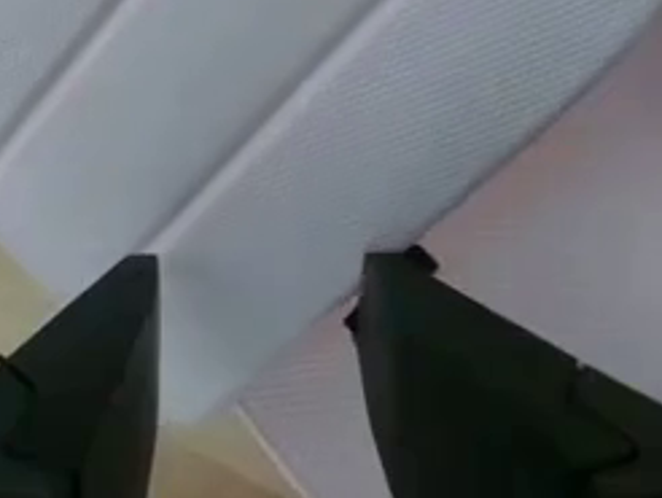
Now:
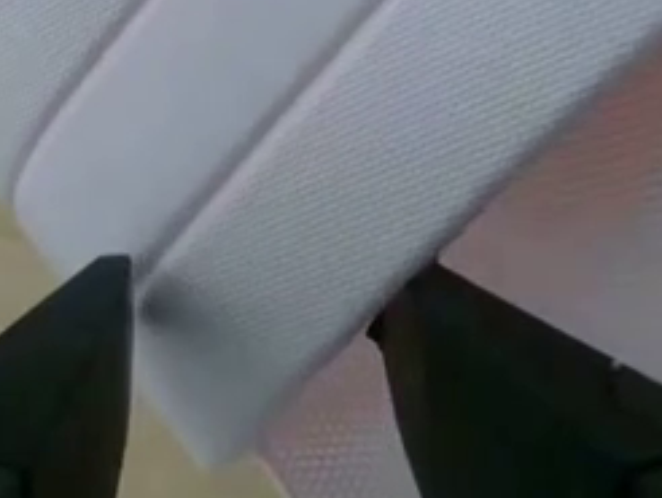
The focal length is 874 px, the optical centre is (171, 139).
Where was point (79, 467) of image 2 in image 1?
on the gripper
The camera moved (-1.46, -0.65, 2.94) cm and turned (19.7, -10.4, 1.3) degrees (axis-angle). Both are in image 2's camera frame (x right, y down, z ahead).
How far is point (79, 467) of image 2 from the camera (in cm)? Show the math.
In image 1: it moves with the camera, so can't triangulate
Depth ≈ 7.4 cm
